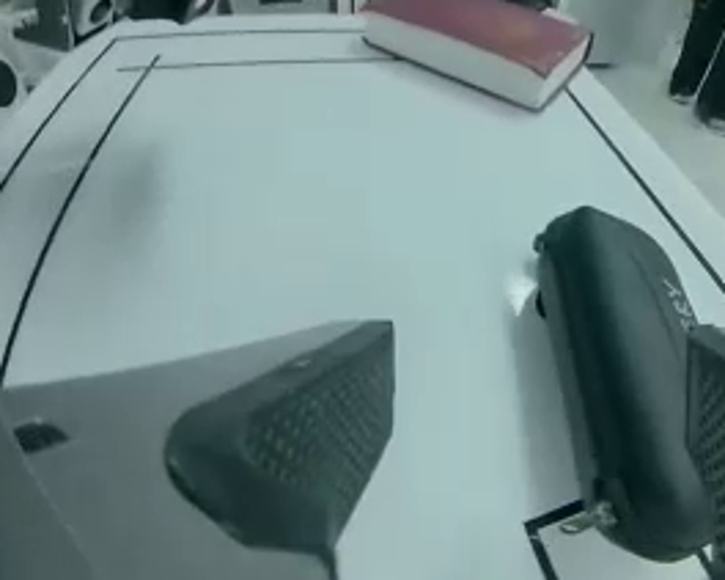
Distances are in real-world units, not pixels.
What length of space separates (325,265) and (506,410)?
131 mm

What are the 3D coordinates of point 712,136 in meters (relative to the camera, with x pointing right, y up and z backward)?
(1.716, 0.662, -1.475)

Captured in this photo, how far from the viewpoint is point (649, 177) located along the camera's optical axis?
28.1cm

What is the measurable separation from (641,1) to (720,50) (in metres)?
0.573

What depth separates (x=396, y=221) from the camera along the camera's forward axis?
0.281 meters

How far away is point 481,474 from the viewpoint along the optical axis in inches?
7.72

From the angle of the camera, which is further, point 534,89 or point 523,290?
point 534,89

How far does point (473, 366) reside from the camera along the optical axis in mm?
224

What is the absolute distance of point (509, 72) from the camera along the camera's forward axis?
319 millimetres

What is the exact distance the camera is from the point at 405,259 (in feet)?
0.868

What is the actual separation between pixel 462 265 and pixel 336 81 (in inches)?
9.18

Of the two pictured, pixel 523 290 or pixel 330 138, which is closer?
pixel 523 290

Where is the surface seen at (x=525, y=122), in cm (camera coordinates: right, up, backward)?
(13.9, 14.4, -33.0)

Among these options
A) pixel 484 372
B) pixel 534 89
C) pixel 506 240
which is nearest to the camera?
pixel 484 372

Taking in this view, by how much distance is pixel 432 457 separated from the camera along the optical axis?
0.204 m

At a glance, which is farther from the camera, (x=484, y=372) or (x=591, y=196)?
(x=591, y=196)

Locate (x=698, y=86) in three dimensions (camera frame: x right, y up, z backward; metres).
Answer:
(1.649, 0.933, -1.431)

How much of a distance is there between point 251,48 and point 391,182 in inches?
10.00

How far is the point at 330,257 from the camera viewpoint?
0.270 meters

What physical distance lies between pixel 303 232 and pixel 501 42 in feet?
0.830

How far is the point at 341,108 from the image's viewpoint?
1.154 feet

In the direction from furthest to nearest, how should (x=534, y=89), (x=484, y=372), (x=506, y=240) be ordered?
(x=534, y=89)
(x=506, y=240)
(x=484, y=372)

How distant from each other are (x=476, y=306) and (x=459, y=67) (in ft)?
0.800
